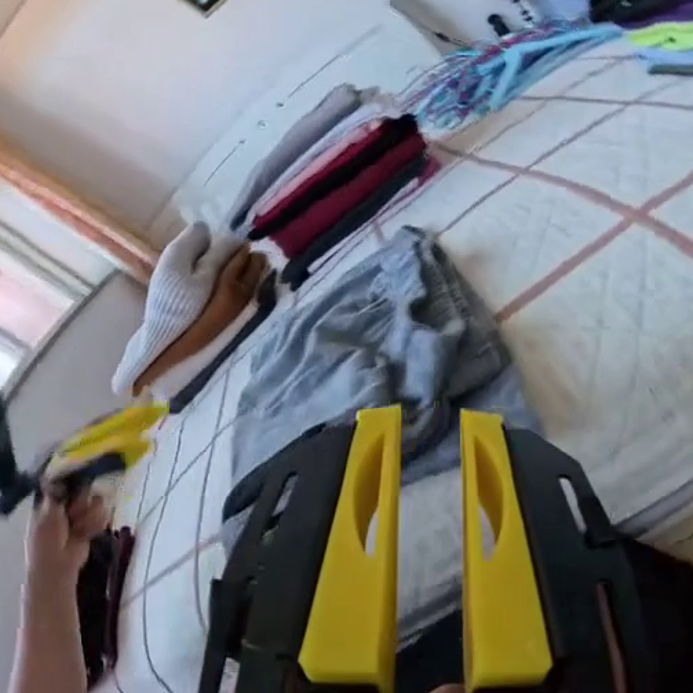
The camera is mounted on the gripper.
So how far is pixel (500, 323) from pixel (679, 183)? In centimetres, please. 20.5 centimetres
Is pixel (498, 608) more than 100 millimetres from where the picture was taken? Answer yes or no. no
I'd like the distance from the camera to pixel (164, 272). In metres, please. 0.794 metres
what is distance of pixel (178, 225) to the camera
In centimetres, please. 228.9 centimetres
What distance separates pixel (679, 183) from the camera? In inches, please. 9.6 inches
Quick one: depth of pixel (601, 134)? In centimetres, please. 37.9 centimetres
